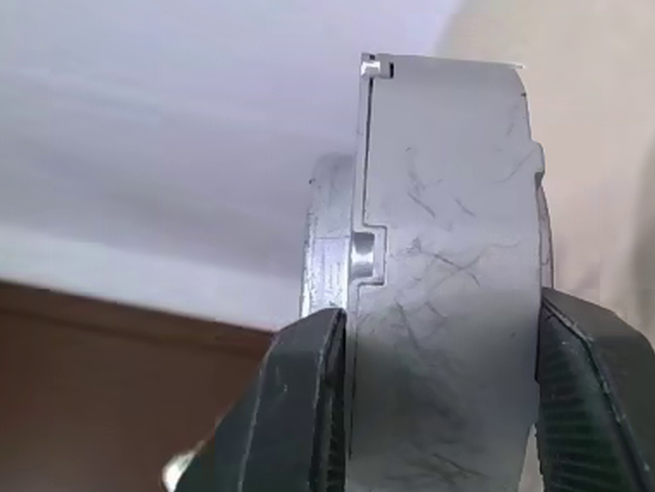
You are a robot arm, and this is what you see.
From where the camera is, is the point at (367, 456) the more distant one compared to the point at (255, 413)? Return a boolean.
True

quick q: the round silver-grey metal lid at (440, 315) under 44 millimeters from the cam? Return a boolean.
False

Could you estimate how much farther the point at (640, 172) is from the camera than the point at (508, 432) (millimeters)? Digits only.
130

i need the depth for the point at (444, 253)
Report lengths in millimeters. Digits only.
91

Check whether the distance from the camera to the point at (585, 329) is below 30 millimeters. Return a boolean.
False

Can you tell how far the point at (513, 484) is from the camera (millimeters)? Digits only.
98

